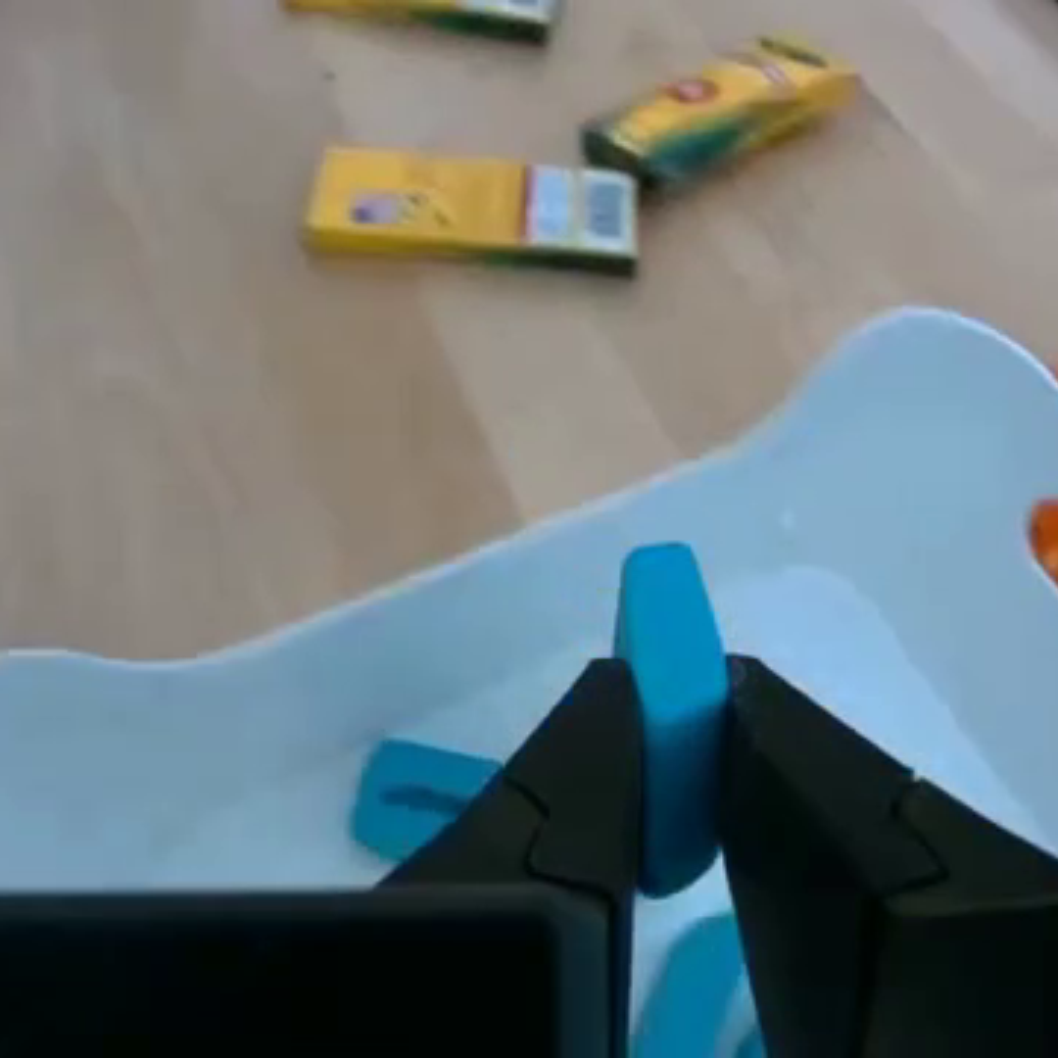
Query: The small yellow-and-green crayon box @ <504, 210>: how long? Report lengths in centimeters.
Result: Looks like 9.4 cm.
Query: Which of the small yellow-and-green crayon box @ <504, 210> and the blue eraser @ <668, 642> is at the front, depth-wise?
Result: The blue eraser is nearer the lens.
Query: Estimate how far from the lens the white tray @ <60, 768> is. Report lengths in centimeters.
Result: Depth: 13.8 cm.
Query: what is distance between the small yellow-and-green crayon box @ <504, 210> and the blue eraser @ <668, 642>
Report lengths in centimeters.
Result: Around 20.7 cm, point to point.
